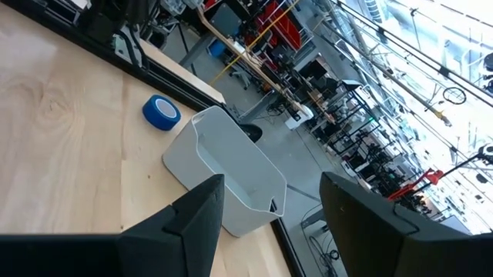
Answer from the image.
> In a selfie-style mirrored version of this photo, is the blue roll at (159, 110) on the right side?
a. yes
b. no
a
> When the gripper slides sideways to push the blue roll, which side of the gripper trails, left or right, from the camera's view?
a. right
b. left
a
